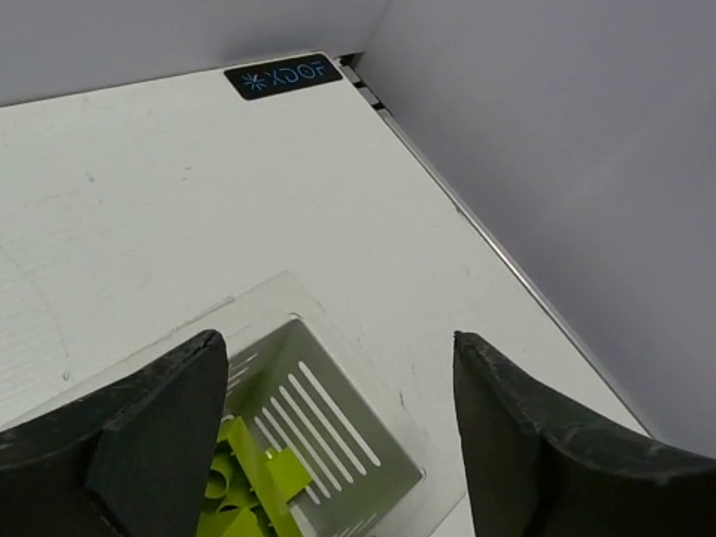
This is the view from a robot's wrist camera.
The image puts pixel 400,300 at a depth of 416 millimetres.
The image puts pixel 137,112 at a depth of 407 millimetres.
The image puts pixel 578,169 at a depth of 472 millimetres.
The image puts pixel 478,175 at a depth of 539 millimetres.
